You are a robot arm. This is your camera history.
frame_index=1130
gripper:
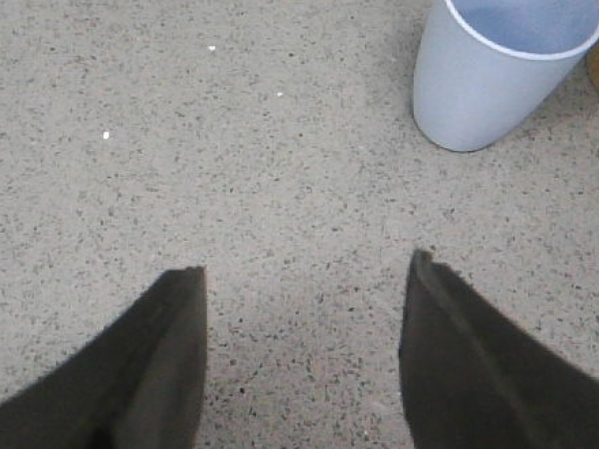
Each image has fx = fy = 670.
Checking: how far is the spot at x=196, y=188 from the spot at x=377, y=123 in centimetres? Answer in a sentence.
As the crow flies, the spot at x=196, y=188 to the spot at x=377, y=123 is 11.3 cm.
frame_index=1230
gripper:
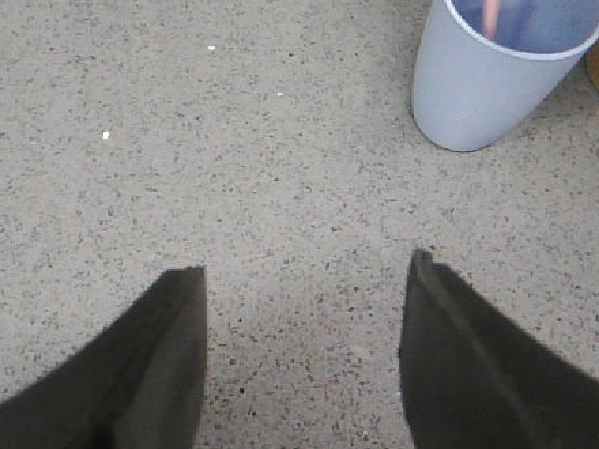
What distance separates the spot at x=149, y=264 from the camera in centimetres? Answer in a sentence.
From the lens, the spot at x=149, y=264 is about 34.1 cm away.
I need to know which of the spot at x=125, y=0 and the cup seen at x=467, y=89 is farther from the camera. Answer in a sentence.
Between the spot at x=125, y=0 and the cup seen at x=467, y=89, the one lying at greater depth is the spot at x=125, y=0.
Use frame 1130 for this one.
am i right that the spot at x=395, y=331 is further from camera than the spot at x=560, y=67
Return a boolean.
True
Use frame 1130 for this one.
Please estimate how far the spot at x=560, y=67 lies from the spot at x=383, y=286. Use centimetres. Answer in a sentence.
Measured point to point, the spot at x=560, y=67 and the spot at x=383, y=286 are 13.7 cm apart.
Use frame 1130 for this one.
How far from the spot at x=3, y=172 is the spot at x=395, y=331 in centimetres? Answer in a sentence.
The distance from the spot at x=395, y=331 to the spot at x=3, y=172 is 21.9 cm.
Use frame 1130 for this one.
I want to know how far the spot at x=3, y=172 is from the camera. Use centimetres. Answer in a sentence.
Seen from the camera, the spot at x=3, y=172 lies at a depth of 35.4 cm.
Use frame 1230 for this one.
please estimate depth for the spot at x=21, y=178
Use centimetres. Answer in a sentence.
Seen from the camera, the spot at x=21, y=178 lies at a depth of 35.3 cm.
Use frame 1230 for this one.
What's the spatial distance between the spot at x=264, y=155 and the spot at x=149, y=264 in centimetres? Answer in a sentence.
A string stretched from the spot at x=264, y=155 to the spot at x=149, y=264 would measure 8.7 cm.
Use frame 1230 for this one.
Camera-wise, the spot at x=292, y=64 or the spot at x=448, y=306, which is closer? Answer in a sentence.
For the spot at x=292, y=64 versus the spot at x=448, y=306, closer to the camera is the spot at x=448, y=306.
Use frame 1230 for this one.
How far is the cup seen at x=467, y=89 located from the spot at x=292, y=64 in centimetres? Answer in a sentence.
distance from the cup seen at x=467, y=89 to the spot at x=292, y=64 is roughly 12.4 cm
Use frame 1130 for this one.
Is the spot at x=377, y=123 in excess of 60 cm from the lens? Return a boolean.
False
